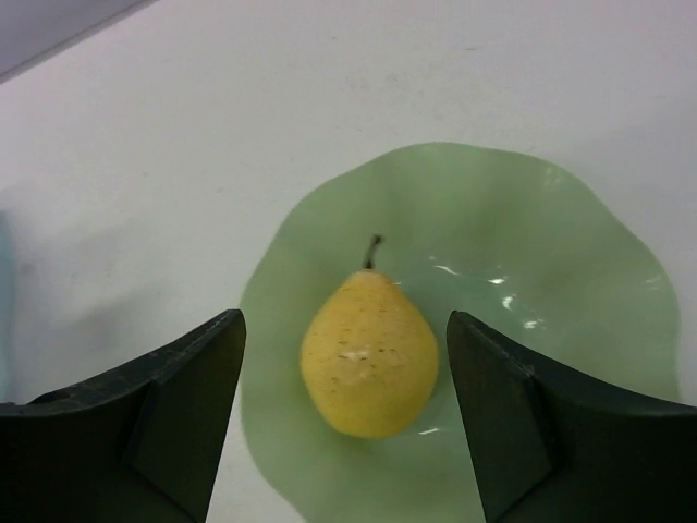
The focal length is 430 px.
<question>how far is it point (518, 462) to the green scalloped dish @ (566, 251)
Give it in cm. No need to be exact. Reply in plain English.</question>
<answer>The Euclidean distance from point (518, 462) to the green scalloped dish @ (566, 251) measures 16cm.</answer>
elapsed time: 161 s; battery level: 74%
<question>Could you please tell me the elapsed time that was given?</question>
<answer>The elapsed time is 161 s.</answer>
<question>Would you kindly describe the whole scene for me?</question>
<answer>A yellow pear with a dark stem sits in a glossy green dish with a wavy rim, resting on a white surface. Two dark gripper fingers reach in from the lower left and lower right. Part of a light blue object shows at the left edge, and a greyish area fills the top left corner.</answer>
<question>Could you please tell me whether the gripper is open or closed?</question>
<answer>It is open.</answer>
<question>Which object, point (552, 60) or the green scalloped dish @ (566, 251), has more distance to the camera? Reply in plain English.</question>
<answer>Ranking point (552, 60) and the green scalloped dish @ (566, 251) by depth, the farther comes out as point (552, 60).</answer>
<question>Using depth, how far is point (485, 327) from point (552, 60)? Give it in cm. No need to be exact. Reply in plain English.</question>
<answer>The distance of point (485, 327) from point (552, 60) is about 28cm.</answer>
